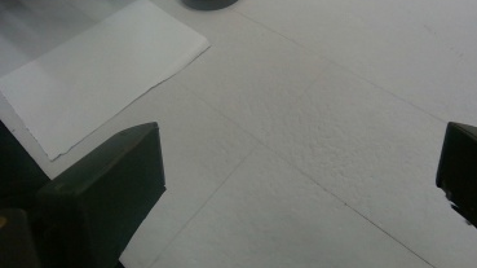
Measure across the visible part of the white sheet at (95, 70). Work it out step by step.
Actual span: about 14.6 cm
Endpoints: (23, 122), (170, 17)
Span in pixels = sqrt((170 - 23)^2 + (122 - 17)^2) = 181 px
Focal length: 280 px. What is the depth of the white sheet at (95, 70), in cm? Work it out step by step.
Depth = focal length * actual span / span in pixels = 280 * 14.6 / 181 = 22.6 cm
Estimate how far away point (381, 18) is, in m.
0.257
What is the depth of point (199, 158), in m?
0.192
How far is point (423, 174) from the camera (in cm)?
18.1
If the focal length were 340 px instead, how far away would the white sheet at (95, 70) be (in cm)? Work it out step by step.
Depth = focal length * actual span / span in pixels = 340 * 14.6 / 181 = 27.4 cm
